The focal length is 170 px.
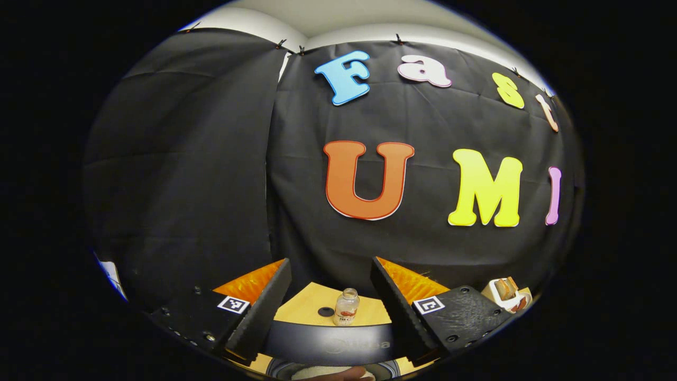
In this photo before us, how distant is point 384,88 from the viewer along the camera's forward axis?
0.53 metres

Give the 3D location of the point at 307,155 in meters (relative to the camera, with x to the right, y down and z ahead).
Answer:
(-0.117, -0.156, 0.620)

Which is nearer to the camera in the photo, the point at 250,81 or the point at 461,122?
the point at 461,122

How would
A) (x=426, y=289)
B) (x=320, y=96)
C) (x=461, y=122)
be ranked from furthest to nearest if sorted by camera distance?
(x=320, y=96)
(x=461, y=122)
(x=426, y=289)

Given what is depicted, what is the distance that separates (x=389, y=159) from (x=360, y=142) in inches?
4.92

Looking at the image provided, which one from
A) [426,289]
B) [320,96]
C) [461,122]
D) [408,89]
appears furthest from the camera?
[320,96]

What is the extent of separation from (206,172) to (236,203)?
7.06 inches

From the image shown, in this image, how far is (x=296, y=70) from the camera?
0.63m

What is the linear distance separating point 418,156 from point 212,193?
0.73m

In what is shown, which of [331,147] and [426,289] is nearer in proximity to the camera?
[426,289]

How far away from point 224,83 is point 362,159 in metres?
0.67

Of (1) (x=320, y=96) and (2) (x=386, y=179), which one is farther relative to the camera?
(1) (x=320, y=96)

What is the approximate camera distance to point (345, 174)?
1.901ft

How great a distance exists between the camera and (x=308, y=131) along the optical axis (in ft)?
2.04

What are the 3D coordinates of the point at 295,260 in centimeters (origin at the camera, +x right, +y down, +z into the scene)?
(-18.6, 34.3, 66.9)

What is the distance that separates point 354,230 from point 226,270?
0.56 meters

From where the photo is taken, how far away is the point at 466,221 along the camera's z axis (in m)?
0.43

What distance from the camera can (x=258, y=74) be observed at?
523 millimetres

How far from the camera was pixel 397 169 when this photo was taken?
521 millimetres

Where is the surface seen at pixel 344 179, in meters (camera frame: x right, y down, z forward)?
(0.022, -0.047, 0.580)

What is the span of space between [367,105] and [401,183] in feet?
1.16

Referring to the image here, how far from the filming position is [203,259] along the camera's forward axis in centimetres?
44.9

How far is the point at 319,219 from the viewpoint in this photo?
0.60 meters
